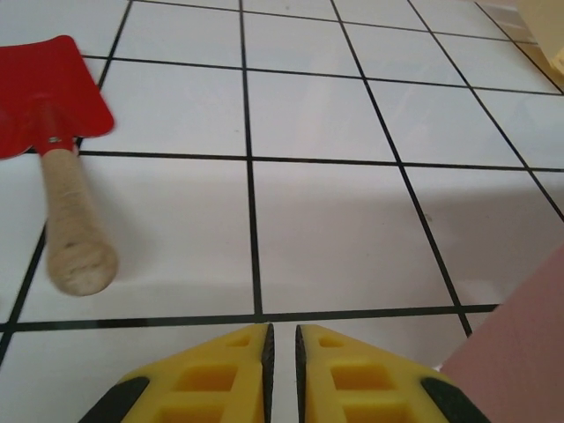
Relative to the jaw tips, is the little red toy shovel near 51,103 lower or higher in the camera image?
higher
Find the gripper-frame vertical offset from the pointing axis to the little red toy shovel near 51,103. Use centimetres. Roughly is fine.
4 cm up
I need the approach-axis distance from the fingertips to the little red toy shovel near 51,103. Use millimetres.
142 mm
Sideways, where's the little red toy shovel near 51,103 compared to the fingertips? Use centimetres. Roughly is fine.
14 cm left
